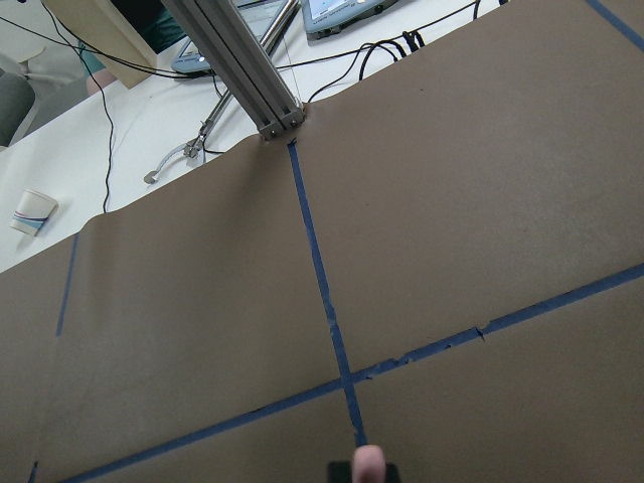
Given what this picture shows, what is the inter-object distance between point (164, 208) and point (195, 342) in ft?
0.816

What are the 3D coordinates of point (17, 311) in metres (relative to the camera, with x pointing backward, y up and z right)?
(-0.731, -0.113, -0.482)

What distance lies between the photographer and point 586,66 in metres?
0.495

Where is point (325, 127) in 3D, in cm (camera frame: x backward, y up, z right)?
(-63.2, 15.3, 0.3)

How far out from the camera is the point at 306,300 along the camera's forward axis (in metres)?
0.497

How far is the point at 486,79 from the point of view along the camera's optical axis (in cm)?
54.7

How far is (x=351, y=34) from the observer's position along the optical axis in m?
0.901

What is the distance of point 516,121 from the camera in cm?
49.7

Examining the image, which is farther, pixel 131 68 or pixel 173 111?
pixel 131 68

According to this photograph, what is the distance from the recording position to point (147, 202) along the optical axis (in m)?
0.725

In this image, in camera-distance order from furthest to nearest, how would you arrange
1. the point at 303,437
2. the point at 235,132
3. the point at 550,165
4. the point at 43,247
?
the point at 43,247 → the point at 235,132 → the point at 550,165 → the point at 303,437

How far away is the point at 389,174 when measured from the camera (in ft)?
1.762

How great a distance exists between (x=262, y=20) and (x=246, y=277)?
72.0cm

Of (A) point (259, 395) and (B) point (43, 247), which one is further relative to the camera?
(B) point (43, 247)

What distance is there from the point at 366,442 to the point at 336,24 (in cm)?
78.5

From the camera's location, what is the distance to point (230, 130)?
36.00 inches

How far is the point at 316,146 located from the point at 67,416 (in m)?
0.457

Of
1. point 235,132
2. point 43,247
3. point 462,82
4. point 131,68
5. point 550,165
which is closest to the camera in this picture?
point 550,165

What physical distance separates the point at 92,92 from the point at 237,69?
0.972 m

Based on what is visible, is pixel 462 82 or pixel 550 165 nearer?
pixel 550 165

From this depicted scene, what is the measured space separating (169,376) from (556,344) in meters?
0.398

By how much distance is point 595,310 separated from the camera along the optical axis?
36.8 centimetres

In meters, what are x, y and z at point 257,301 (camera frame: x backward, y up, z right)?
(-0.526, -0.069, -0.075)
